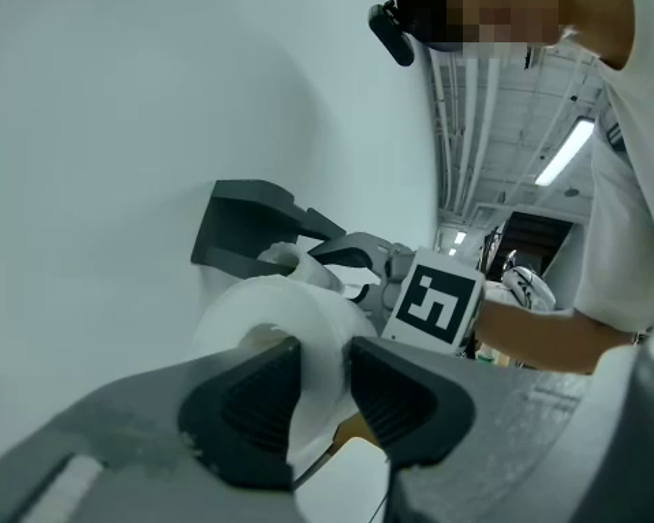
[request] quick check: the dark wall holder at (247, 223) or the spot at (194, 90) closer to cam? Tell me briefly.
[reply] The closer one is the spot at (194, 90).
[request] quick check: the spot at (154, 373) or the full white roll at (286, 322) closer to cam? Tell me briefly.
[reply] The closer one is the spot at (154, 373).
[request] quick check: the spot at (314, 123) or the spot at (434, 322) closer to cam? Tell me briefly.
[reply] The closer one is the spot at (434, 322).
